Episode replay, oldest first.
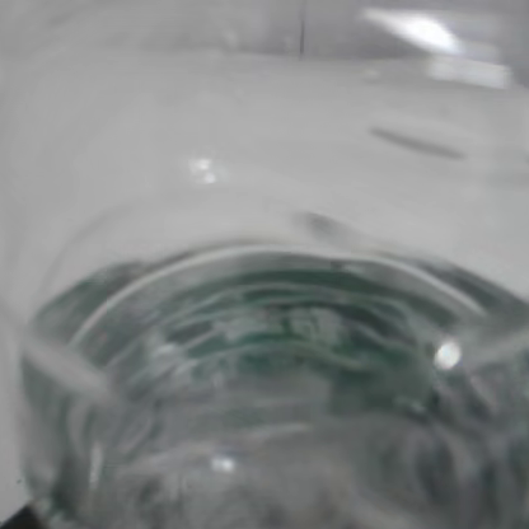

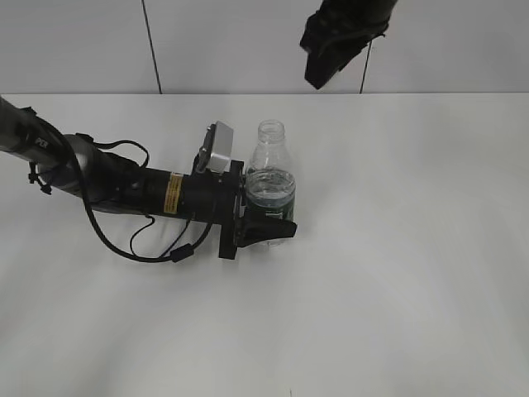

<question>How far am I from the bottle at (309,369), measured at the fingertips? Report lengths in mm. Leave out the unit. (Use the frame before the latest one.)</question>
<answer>96</answer>
